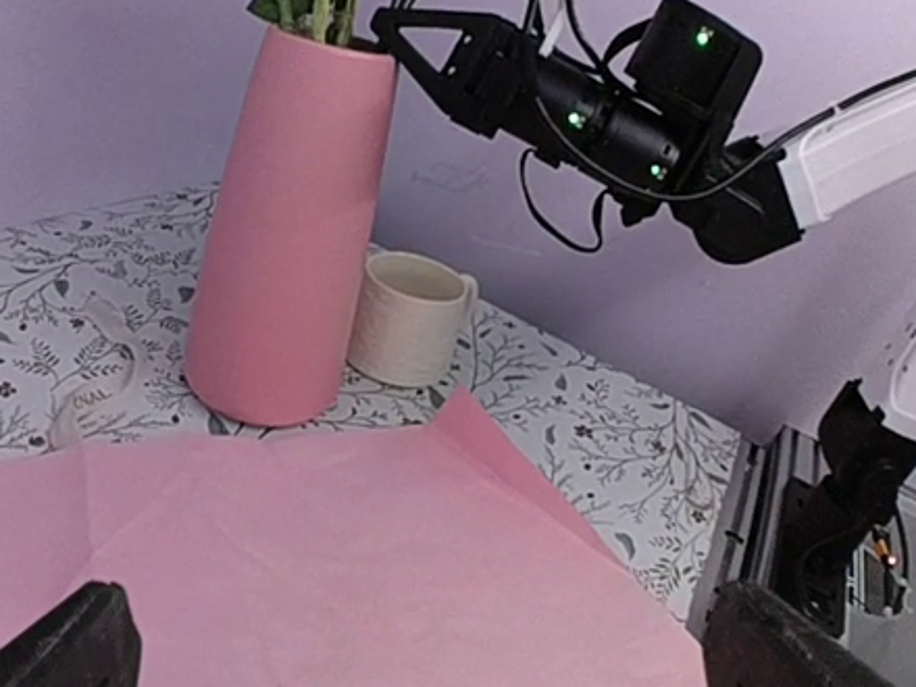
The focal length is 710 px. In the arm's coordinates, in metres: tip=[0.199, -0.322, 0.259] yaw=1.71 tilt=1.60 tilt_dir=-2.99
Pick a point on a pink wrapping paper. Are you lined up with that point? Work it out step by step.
Pink wrapping paper: at (382, 604)
Going straight down, the gripper lands: below the picture
Gap right in the picture: about 0.045 m
Gap up in the picture: about 0.209 m
Picture right, in the arm's axes = (cos(yaw), sin(yaw)) = (cos(1.71), sin(1.71)) = (-0.139, 0.990)
Picture up, in the arm's axes = (-sin(yaw), cos(yaw)) = (-0.990, -0.139)
Move = gap right * picture right + gap up * picture up = 0.045 * (-0.139, 0.990) + 0.209 * (-0.990, -0.139) = (-0.213, 0.015) m
Goal = tip + move = (0.199, -0.322) + (-0.213, 0.015) = (-0.014, -0.307) m
Length of the move = sqrt((-0.213)^2 + 0.015^2) = 0.214 m
Lined up (within 0.02 m)? 0.214 >= 0.02, so no
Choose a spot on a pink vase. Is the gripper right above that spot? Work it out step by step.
Pink vase: at (290, 234)
Going straight down, the gripper lands: below the picture
Gap right in the picture: about -0.061 m
Gap up in the picture: about 0.344 m
Picture right, in the arm's axes = (cos(yaw), sin(yaw)) = (cos(1.71), sin(1.71)) = (-0.139, 0.990)
Picture up, in the arm's axes = (-sin(yaw), cos(yaw)) = (-0.990, -0.139)
Move = gap right * picture right + gap up * picture up = -0.061 * (-0.139, 0.990) + 0.344 * (-0.990, -0.139) = (-0.332, -0.108) m
Goal = tip + move = (0.199, -0.322) + (-0.332, -0.108) = (-0.133, -0.430) m
Length of the move = sqrt((-0.332)^2 + (-0.108)^2) = 0.349 m
Lined up (within 0.02 m)? 0.349 >= 0.02, so no
